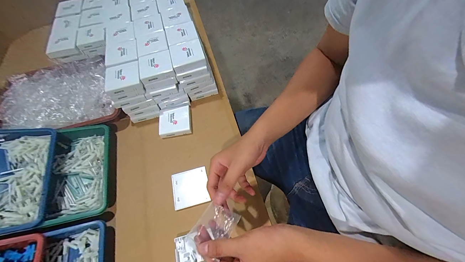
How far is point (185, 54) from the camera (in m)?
0.52
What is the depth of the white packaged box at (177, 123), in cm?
56.5
